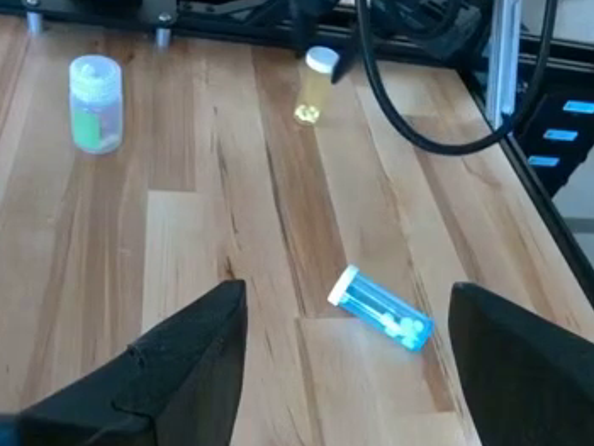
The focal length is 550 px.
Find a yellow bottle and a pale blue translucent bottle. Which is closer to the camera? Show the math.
Yellow bottle: pixel (323, 56), depth ≈ 42.6 cm
Pale blue translucent bottle: pixel (360, 295), depth ≈ 33.2 cm
Compare the depths: 33.2 < 42.6
Closer to the camera: pale blue translucent bottle
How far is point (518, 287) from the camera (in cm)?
39.1
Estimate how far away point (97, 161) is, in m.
0.378
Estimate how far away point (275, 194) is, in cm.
39.7
